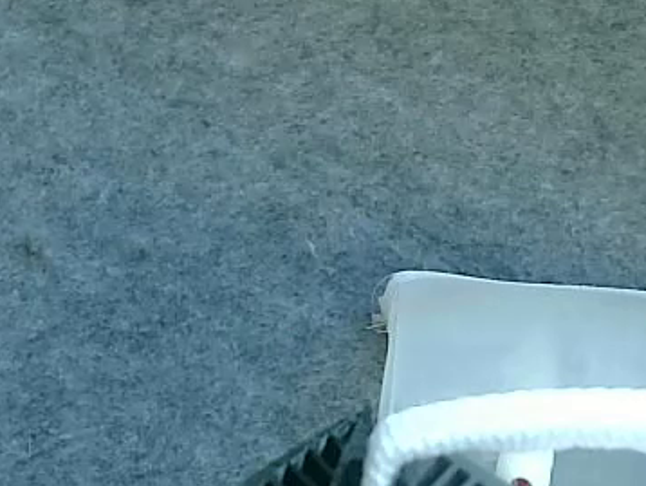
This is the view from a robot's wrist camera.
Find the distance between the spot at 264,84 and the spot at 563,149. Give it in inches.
About 5.1 inches

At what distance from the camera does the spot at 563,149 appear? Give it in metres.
About 0.330 metres

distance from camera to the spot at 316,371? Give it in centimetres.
About 29.2 centimetres

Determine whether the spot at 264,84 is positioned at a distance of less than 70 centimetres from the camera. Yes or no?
Yes

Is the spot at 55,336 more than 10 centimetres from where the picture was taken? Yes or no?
Yes

